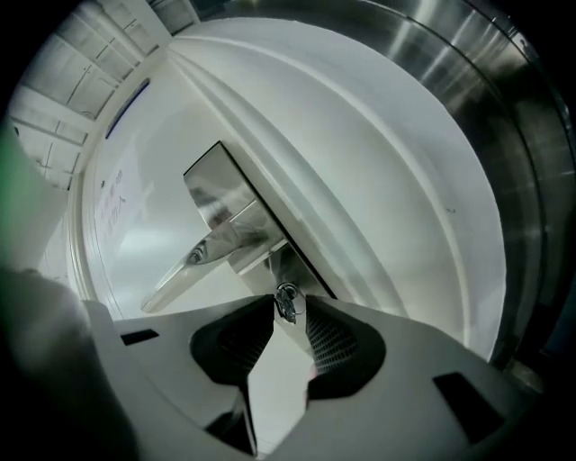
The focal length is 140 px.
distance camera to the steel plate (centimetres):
13.7
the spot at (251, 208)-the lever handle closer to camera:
lever handle
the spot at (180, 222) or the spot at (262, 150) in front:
spot at (262, 150)
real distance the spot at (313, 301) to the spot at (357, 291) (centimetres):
4.1
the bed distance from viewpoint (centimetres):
Not in this picture
